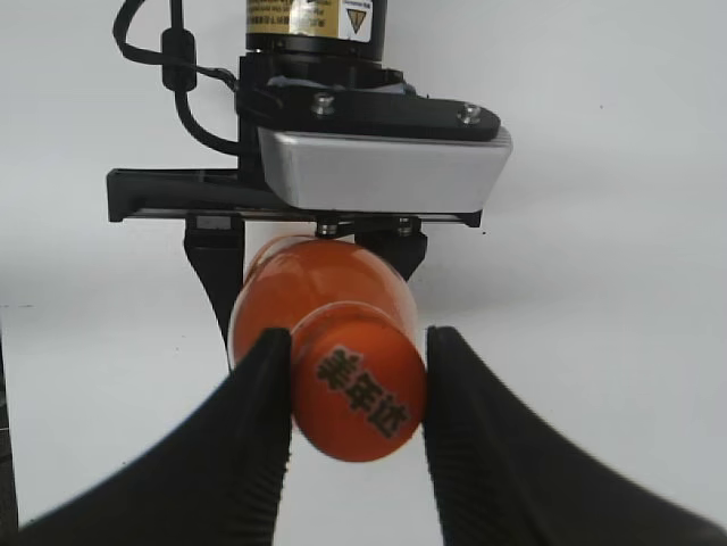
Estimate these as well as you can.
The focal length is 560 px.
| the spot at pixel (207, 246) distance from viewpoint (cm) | 22.7 |
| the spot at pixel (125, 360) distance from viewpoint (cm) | 33.9 |
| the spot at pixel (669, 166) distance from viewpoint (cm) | 37.7 |
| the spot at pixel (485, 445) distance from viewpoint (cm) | 7.6 |
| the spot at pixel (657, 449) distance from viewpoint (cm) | 38.9 |
